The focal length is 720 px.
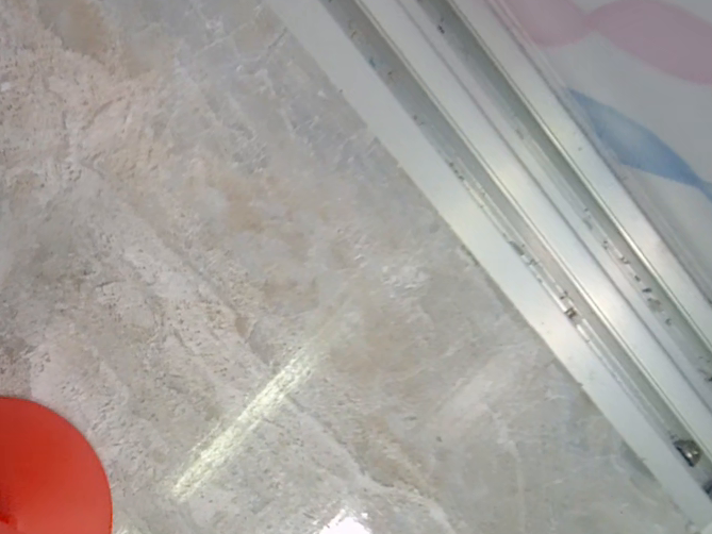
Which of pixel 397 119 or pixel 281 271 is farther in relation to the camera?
pixel 397 119

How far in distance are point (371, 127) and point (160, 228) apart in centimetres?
7.2

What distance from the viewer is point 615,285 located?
0.986 feet

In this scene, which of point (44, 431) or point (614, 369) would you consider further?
point (614, 369)

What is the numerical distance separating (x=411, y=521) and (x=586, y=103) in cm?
15.8

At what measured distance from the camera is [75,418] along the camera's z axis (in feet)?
0.698

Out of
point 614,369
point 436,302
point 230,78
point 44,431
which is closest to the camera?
point 44,431

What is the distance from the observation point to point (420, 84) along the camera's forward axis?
0.273m

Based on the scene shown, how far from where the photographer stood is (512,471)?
0.871ft

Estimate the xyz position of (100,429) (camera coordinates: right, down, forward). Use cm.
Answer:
(-8.0, 4.8, 21.6)

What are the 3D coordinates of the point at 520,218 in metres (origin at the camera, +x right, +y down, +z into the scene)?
(0.051, -0.013, 0.283)

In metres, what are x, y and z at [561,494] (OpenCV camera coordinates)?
(0.066, 0.074, 0.272)

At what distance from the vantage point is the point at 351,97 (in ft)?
0.808

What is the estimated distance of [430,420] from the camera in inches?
10.04

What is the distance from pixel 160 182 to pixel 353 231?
64 millimetres

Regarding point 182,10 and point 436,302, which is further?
point 436,302

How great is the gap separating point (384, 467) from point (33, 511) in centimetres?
11.8

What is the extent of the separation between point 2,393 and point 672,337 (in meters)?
0.243

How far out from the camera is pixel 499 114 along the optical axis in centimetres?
28.8

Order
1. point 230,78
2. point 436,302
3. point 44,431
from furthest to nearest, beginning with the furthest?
point 436,302, point 230,78, point 44,431

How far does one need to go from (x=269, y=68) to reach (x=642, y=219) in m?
0.154

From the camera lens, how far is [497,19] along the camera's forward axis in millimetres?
294

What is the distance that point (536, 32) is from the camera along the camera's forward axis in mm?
306
